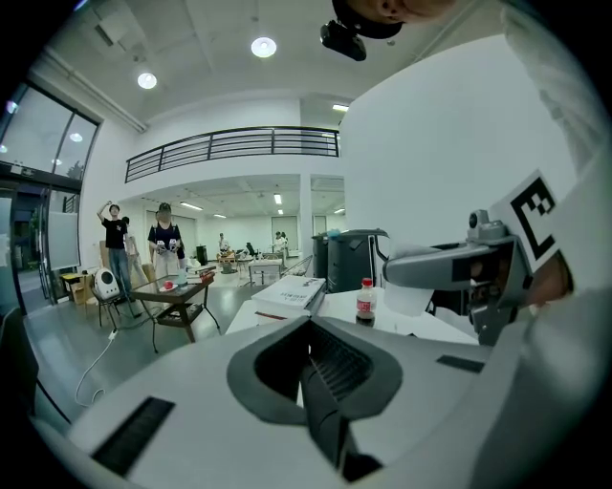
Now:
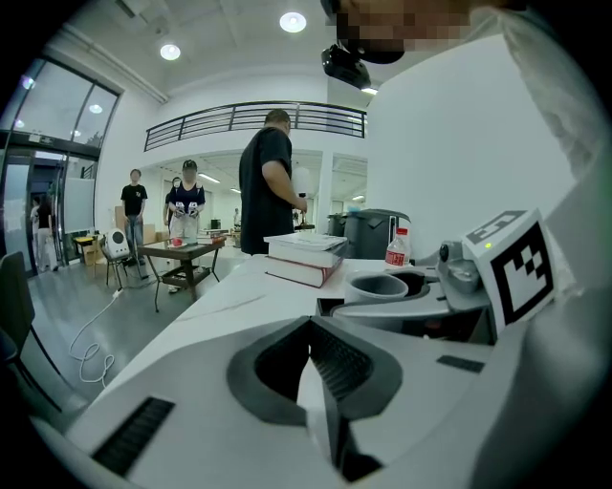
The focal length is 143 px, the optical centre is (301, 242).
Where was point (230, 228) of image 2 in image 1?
[217, 254]
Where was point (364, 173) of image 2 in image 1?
[342, 189]
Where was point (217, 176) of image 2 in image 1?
[199, 203]
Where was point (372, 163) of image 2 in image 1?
[348, 181]
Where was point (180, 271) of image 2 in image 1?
[173, 310]
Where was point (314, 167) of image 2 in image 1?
[293, 189]
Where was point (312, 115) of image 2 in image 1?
[287, 139]
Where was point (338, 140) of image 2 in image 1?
[313, 162]
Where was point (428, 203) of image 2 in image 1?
[404, 218]
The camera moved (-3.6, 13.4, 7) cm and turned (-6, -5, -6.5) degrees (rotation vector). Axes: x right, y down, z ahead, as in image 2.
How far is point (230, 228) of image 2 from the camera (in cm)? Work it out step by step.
In image 1: (217, 254)
Lens distortion: too large to triangulate
Depth by eye ≈ 610.6 cm
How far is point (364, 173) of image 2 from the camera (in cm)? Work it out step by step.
In image 1: (342, 189)
Lens distortion: too large to triangulate
Depth by eye ≈ 349.7 cm
